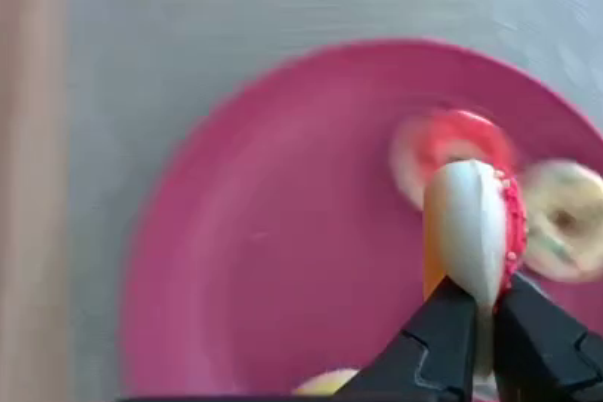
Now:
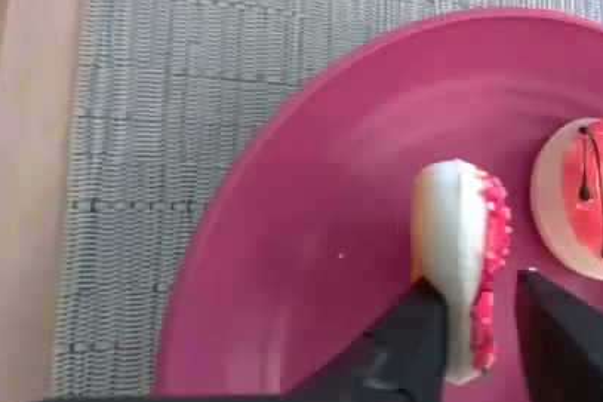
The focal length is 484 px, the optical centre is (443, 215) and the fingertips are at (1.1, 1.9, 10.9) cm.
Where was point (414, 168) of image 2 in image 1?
[305, 156]
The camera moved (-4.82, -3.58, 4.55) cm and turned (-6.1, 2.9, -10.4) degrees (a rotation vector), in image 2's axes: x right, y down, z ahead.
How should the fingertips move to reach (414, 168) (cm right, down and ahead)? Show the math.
Same point in image 1: (305, 156)
Lens distortion: small
Corrected for the turn = (305, 156) rotated by (6.1, -2.9, 10.4) degrees = (293, 74)
Shift in x = 293 - 414 = -121 px
Pixels from centre = 293 - 443 = -150 px
Depth = (focal length · move right - pixels from centre · move ahead) / shift = (484 · (-4.82) - (-150) · 4.55) / (-121) = (-2332.88 - (-682.5)) / (-121) = -1650.38 / (-121) = 13.6 cm
Right of the camera = (x - centre x) · depth / focal length = (414 - 443) · 13.6 / 484 = -0.8 cm
Down from the camera = (y - centre y) · depth / focal length = (168 - 215) · 13.6 / 484 = -1.3 cm
Offset = (right, down, depth) - fingertips = (-0.8, -1.3, 13.6) - (1.1, 1.9, 10.9) = (-1.9, -3.2, 2.7) cm
Would the fingertips close on that exact spot? no
